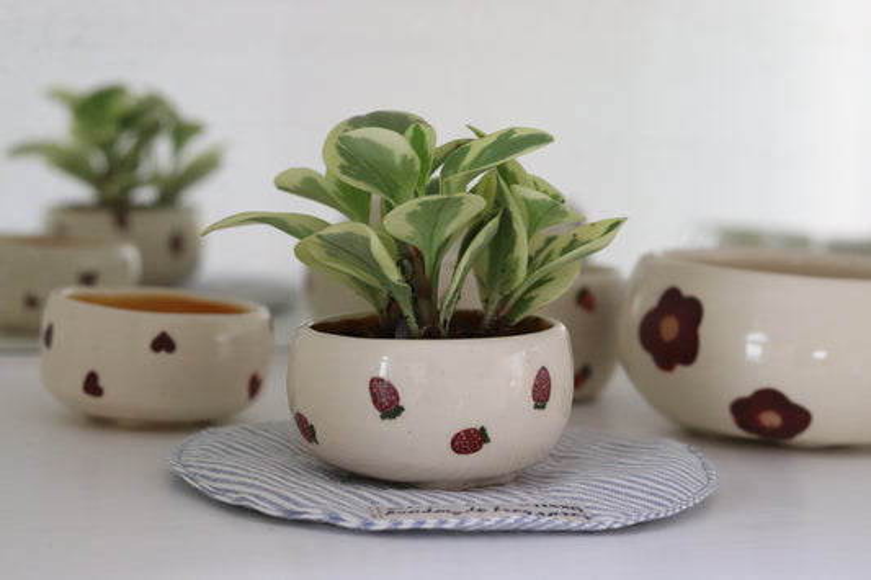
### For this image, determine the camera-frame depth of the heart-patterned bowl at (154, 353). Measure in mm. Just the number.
803

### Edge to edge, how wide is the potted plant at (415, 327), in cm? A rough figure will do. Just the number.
16

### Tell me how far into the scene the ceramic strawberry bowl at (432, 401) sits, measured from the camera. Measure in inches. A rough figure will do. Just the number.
27

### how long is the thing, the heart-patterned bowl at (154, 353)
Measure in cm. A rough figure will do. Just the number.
10

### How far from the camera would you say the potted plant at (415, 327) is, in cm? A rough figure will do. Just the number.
72

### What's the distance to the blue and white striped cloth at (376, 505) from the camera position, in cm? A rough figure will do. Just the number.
68

